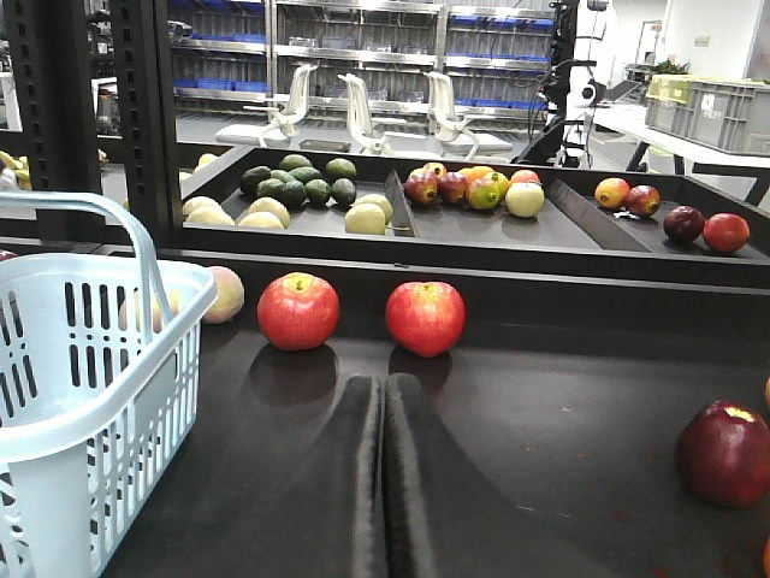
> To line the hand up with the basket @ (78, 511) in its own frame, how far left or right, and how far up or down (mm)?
180 mm to the left / 194 mm down.
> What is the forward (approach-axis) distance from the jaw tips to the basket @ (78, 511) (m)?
Around 0.188 m.
